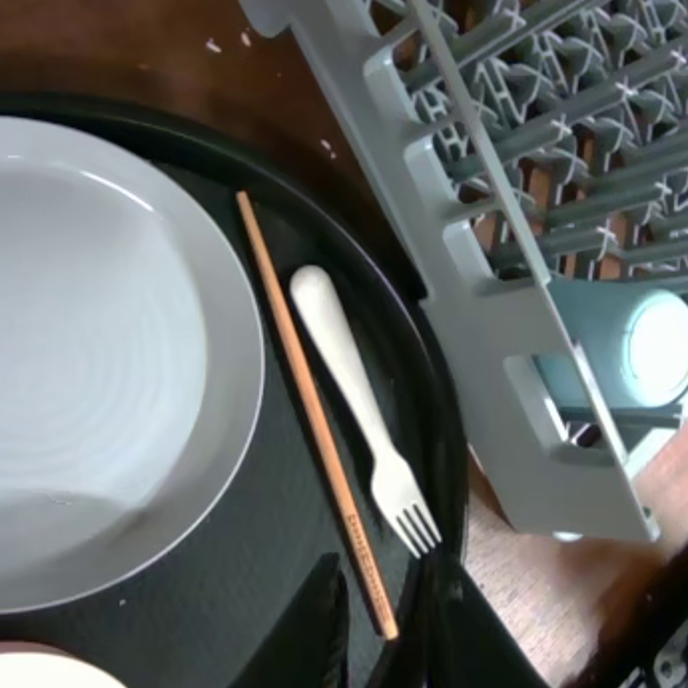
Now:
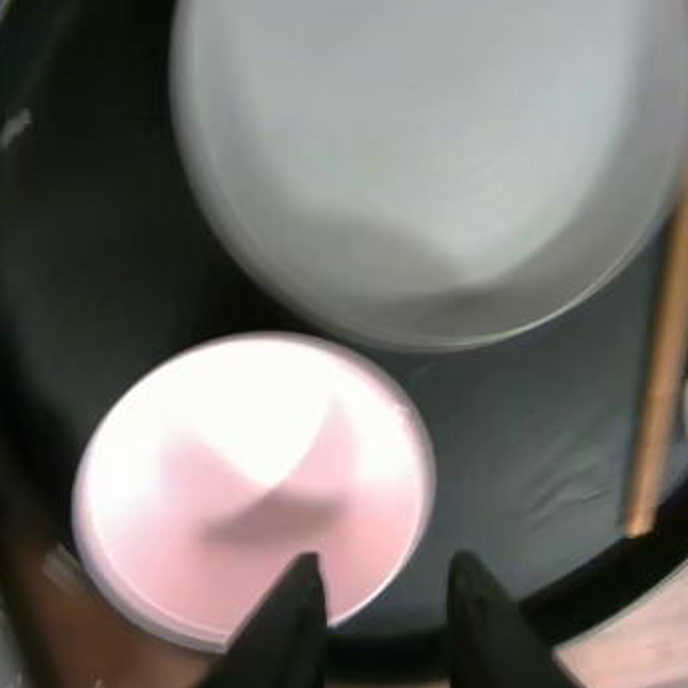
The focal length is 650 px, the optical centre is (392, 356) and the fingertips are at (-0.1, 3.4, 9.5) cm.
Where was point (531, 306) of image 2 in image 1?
[197, 498]
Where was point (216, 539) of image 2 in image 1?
out of view
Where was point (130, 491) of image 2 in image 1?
out of view
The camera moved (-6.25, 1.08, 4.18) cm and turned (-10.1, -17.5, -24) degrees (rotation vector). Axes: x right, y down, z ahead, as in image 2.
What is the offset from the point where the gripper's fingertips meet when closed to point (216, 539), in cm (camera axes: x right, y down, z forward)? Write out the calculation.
Same point in image 1: out of view, so can't triangulate
Depth by eye ≈ 27.4 cm
Right of the camera = (x - centre x) × depth / focal length = (216 - 392) × 27.4 / 650 = -7.4 cm
Down from the camera = (y - centre y) × depth / focal length = (539 - 356) × 27.4 / 650 = 7.7 cm
Offset = (right, down, depth) - fingertips = (-7.4, 7.7, 27.4) - (-0.1, 3.4, 9.5) = (-7.3, 4.3, 17.9) cm
Is that point where the fingertips would close? no
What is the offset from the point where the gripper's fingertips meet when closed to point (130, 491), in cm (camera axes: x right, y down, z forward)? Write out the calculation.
Same point in image 1: out of view, so can't triangulate
Depth by eye ≈ 24.0 cm
Right of the camera = (x - centre x) × depth / focal length = (130 - 392) × 24.0 / 650 = -9.7 cm
Down from the camera = (y - centre y) × depth / focal length = (491 - 356) × 24.0 / 650 = 5.0 cm
Offset = (right, down, depth) - fingertips = (-9.7, 5.0, 24.0) - (-0.1, 3.4, 9.5) = (-9.6, 1.6, 14.5) cm
Is that point where the fingertips would close? no
